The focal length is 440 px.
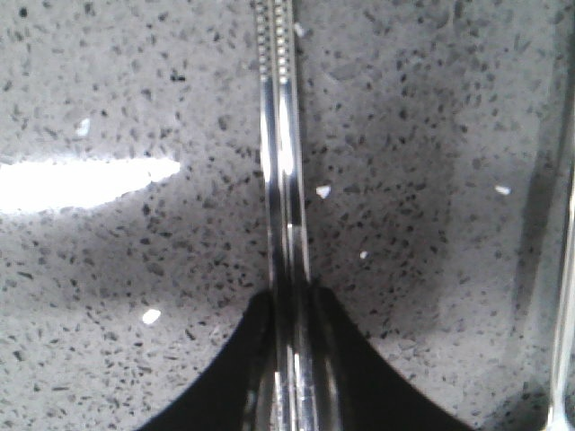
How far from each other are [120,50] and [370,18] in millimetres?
56

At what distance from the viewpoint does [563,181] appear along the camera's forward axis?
0.120 meters

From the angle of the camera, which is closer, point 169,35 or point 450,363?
point 169,35

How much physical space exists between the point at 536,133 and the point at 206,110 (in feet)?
0.275

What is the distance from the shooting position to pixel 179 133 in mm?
105

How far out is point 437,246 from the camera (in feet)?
0.402

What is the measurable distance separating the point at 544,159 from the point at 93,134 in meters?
0.113

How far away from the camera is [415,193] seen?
0.117 meters

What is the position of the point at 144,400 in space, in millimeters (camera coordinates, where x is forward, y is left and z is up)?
(129, 41, -57)

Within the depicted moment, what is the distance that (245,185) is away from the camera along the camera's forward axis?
11.1 centimetres

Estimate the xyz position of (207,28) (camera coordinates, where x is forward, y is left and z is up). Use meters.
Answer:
(0.098, 0.017, 0.039)

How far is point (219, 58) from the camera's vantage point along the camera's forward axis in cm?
10.0

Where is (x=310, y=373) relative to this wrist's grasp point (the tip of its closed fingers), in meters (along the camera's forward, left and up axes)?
(0.010, -0.004, -0.016)

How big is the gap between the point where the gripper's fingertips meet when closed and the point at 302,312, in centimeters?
0.6

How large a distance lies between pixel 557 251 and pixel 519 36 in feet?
0.202

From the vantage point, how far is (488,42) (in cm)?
10.6

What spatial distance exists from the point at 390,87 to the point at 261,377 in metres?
0.071

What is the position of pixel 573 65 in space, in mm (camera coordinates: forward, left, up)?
(109, -71, 34)

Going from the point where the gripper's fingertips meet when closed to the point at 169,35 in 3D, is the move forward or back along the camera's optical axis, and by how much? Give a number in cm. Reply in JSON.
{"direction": "back", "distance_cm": 1.9}

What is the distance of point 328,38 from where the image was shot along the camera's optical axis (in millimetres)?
101

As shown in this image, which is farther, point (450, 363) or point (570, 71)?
point (450, 363)

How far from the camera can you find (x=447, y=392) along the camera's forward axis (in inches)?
5.52

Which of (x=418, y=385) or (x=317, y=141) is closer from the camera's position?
(x=317, y=141)

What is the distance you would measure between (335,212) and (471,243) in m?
0.040

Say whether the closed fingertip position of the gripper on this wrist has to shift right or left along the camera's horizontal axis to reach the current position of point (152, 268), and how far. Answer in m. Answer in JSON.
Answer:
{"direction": "left", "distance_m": 0.037}
